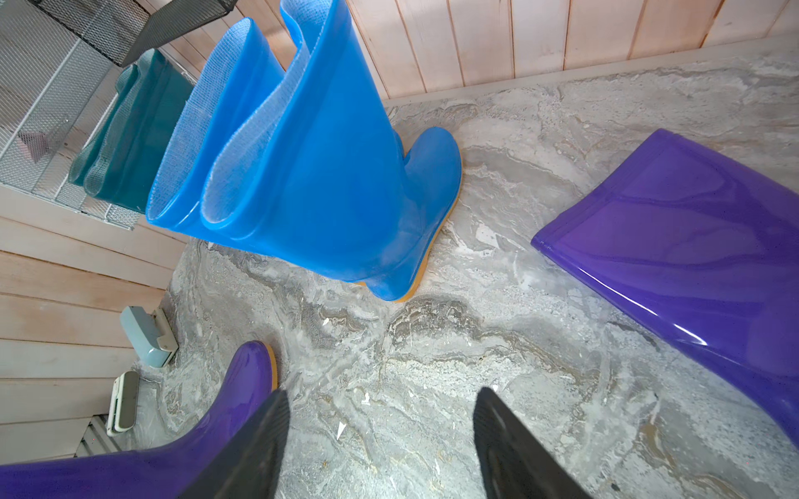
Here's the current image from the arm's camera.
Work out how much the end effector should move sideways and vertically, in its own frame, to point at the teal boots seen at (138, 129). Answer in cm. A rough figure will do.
left 25 cm / up 6 cm
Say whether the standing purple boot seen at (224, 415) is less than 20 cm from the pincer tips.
no
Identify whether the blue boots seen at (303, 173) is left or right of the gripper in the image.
left
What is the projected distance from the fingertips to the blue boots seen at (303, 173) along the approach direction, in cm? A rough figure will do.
10 cm
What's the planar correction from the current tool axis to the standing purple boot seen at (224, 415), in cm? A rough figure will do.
left 21 cm / down 26 cm
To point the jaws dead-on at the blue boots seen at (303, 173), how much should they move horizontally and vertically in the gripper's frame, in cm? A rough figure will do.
left 5 cm / up 5 cm
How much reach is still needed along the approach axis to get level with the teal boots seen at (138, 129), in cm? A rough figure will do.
24 cm
